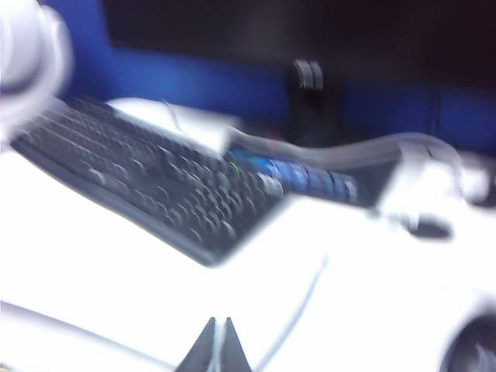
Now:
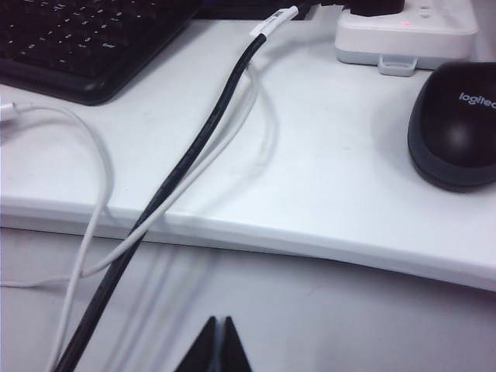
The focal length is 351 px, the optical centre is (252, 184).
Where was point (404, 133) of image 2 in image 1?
[440, 352]
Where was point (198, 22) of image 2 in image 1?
[288, 196]
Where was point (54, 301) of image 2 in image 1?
out of view
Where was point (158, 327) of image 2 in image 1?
out of view
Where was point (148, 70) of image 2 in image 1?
[249, 239]
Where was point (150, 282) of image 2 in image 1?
out of view
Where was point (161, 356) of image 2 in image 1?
out of view
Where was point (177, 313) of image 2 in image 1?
out of view
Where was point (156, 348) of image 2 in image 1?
out of view
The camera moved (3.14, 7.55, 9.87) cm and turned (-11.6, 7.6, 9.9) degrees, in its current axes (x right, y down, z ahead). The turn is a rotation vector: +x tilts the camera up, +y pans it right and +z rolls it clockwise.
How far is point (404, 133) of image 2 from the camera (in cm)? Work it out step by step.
Same point in image 1: (440, 352)
Lens distortion: small
Corrected for the turn = (440, 352) rotated by (11.6, -7.6, -9.9) degrees = (391, 238)
Disparity in y = 238 - 133 = 105 px
Pixels from centre = 238 - 184 = 54 px
Depth = (focal length * move down - pixels from centre * move ahead) / disparity = (351 * 7.55 - 54 * 9.87) / 105 = (2650.05 - 532.98) / 105 = 2117.07 / 105 = 20.2 cm
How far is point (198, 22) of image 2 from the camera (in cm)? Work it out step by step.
Same point in image 1: (288, 196)
Lens distortion: small
Corrected for the turn = (288, 196) rotated by (11.6, -7.6, -9.9) degrees = (237, 122)
Disparity in y = 122 - 22 = 100 px
Pixels from centre = 122 - 184 = -62 px
Depth = (focal length * move down - pixels from centre * move ahead) / disparity = (351 * 7.55 - (-62) * 9.87) / 100 = (2650.05 - (-611.94)) / 100 = 3261.99 / 100 = 32.6 cm
